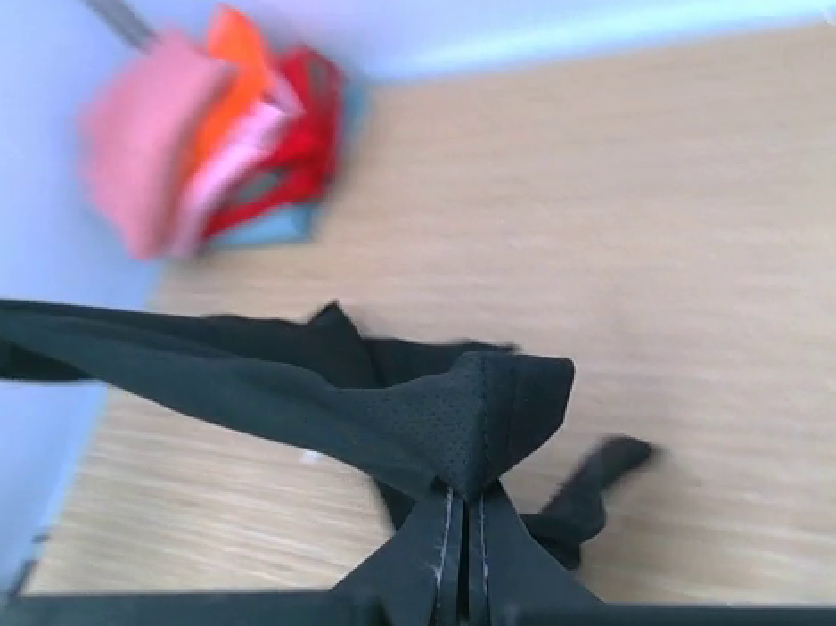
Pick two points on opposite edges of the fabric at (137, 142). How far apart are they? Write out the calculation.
Real size: about 21.6 cm
Endpoints: (108, 219), (180, 32)
Apparent size = sqrt((180 - 108)^2 + (219 - 32)^2) = 200 px
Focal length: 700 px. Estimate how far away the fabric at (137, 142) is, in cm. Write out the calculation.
Depth = focal length * real size / apparent size = 700 * 21.6 / 200 = 75.6 cm
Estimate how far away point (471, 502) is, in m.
0.12
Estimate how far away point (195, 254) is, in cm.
85.1
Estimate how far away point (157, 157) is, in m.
0.73
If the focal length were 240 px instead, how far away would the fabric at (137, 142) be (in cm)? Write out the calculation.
Depth = focal length * real size / apparent size = 240 * 21.6 / 200 = 25.9 cm
